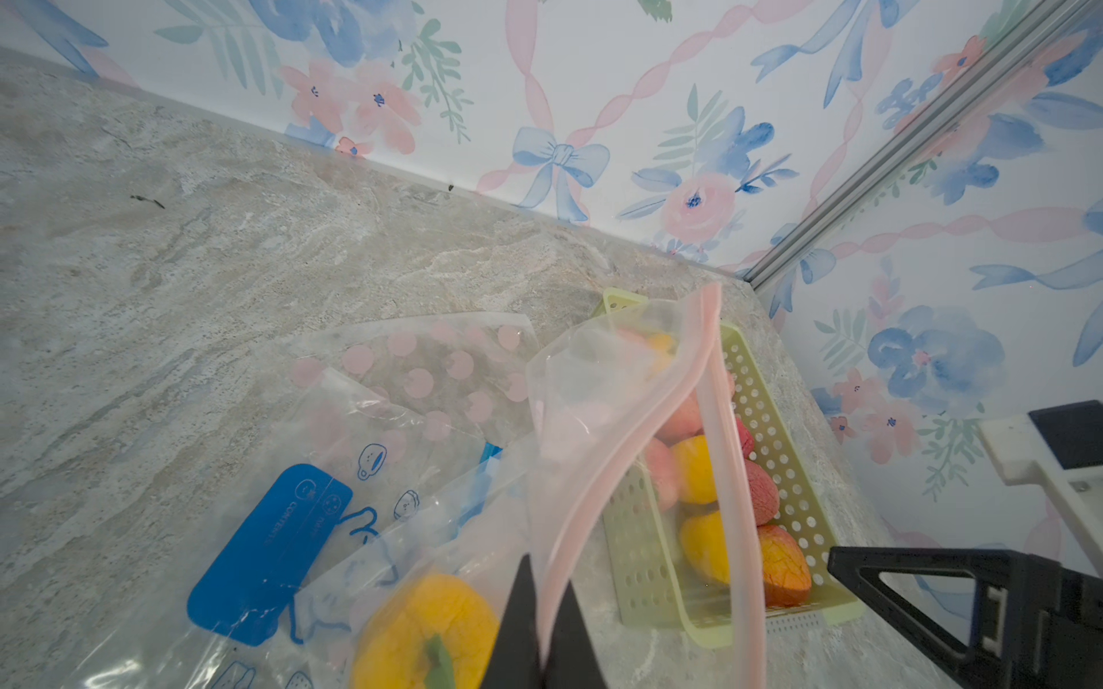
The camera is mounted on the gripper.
1. Find the distance between the blue label at column 239, row 599 and the camera. Give it in centimeters. Spell it out.
twenty-two centimetres
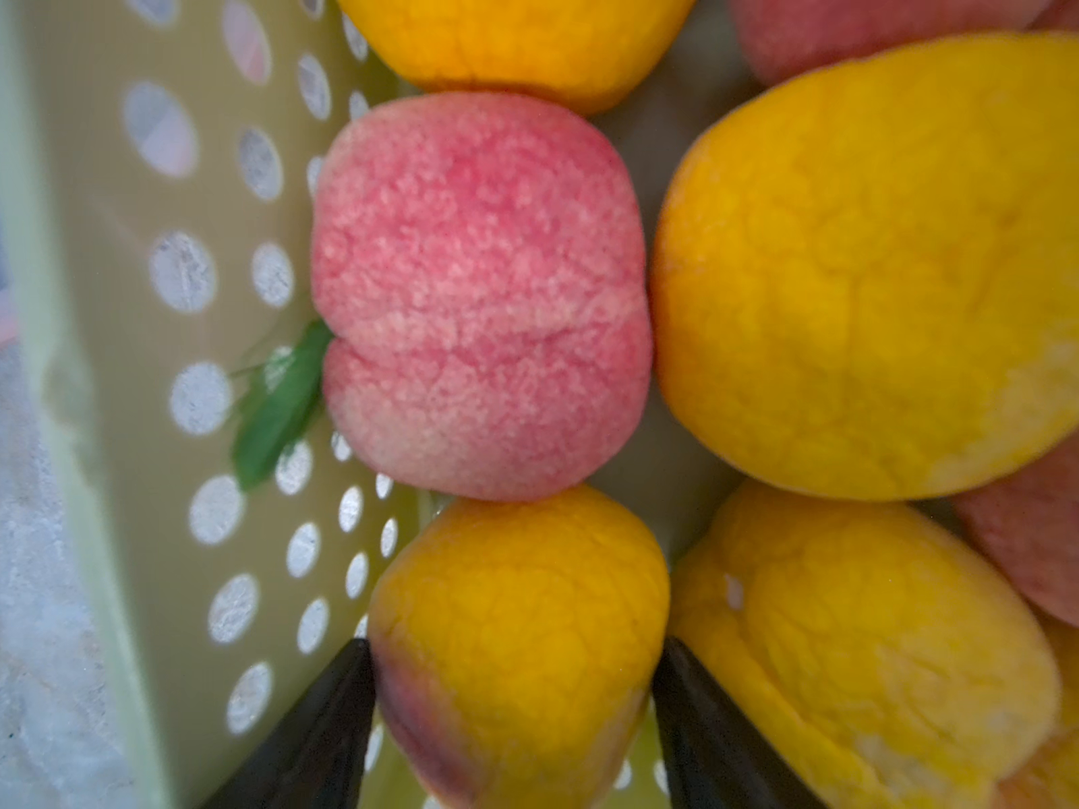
2. Find the distance between the peach at column 482, row 251 and the camera. Give it in centimeters. Spell it out.
six centimetres
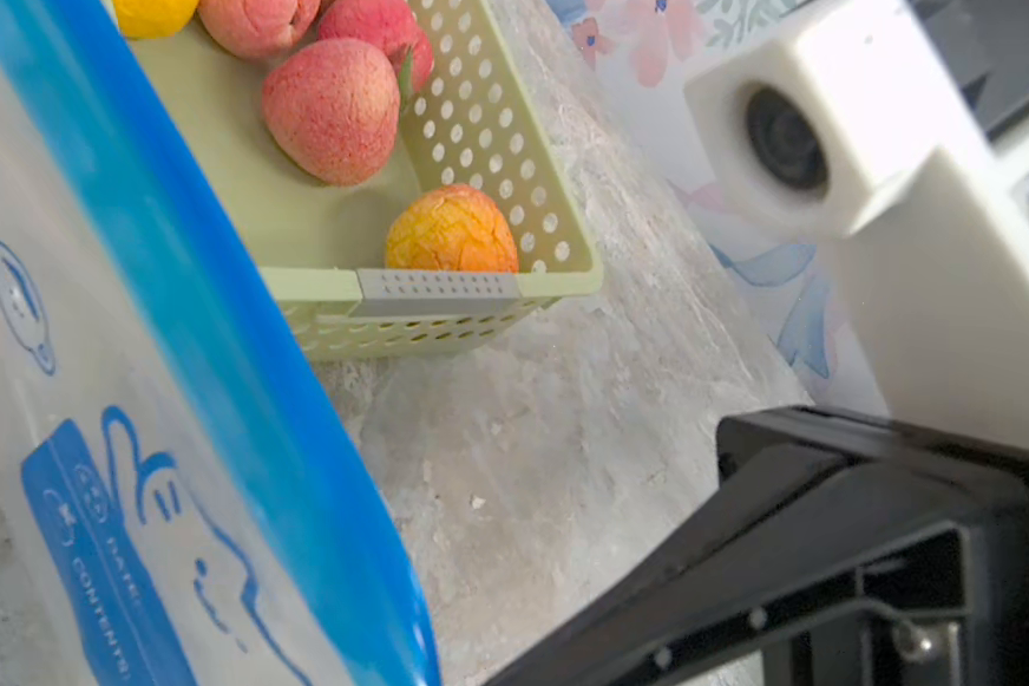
3. Find the distance between the peach at column 328, row 96 and the camera. Give it in centimeters. Spell it out.
thirty-five centimetres
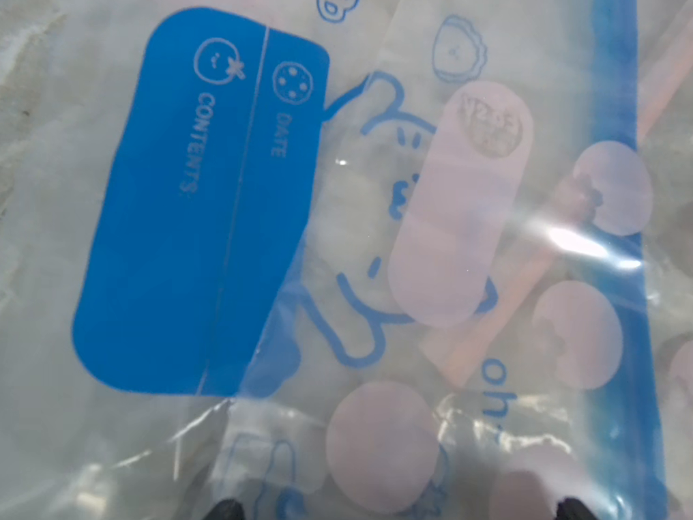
4. Find the distance between the blue label at column 214, row 166 and the camera. Give it in centimeters. Spell it out.
twelve centimetres
